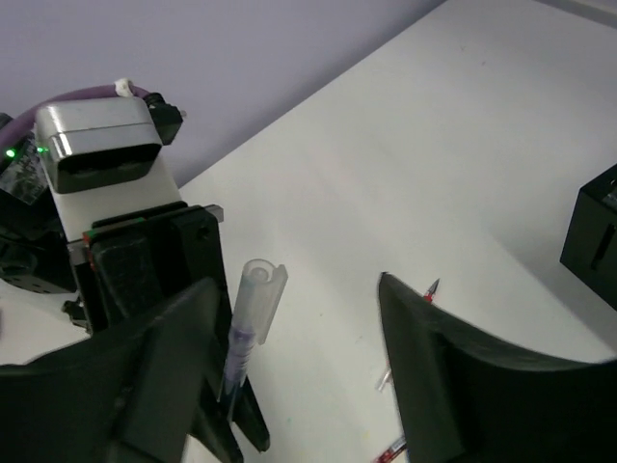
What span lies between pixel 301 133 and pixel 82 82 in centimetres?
33.1

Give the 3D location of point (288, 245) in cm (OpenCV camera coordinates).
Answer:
(-3.0, 1.5, 53.2)

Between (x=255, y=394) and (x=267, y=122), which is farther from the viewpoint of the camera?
(x=267, y=122)

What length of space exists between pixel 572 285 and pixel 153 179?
0.386 m

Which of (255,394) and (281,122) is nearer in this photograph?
(255,394)

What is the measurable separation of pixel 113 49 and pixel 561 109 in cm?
60.4

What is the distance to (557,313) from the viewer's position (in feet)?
1.185

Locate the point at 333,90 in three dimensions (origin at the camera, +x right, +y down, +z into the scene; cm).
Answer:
(4.0, -25.2, 66.5)

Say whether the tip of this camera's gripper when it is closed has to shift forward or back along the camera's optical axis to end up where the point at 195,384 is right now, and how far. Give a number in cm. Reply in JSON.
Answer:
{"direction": "back", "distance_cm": 3.0}

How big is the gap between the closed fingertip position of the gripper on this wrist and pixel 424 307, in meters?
0.057

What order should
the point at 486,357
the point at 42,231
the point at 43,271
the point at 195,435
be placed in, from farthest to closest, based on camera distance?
the point at 43,271 > the point at 42,231 > the point at 195,435 > the point at 486,357

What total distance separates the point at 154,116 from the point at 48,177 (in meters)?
0.059

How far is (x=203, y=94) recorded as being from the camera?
2.061 feet

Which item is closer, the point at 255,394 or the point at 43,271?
the point at 43,271

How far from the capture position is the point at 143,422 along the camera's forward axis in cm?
8.3

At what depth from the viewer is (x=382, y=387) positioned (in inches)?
15.37

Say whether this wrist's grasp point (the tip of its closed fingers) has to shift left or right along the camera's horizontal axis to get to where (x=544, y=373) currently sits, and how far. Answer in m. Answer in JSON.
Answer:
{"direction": "right", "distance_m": 0.032}

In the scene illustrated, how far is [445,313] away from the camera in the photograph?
102 mm

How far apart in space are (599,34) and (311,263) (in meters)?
0.492

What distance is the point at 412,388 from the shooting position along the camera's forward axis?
0.100 m

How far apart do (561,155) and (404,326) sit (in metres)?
0.443

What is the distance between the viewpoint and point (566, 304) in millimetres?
362

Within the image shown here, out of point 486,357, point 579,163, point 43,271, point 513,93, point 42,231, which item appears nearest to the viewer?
point 486,357

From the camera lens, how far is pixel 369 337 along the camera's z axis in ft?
1.383

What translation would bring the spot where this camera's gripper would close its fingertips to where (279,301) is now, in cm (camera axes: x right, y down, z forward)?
(-3.5, 6.7, 34.1)

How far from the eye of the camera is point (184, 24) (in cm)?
54.7

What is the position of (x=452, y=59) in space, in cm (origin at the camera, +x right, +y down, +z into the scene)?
(22.2, -27.3, 58.9)
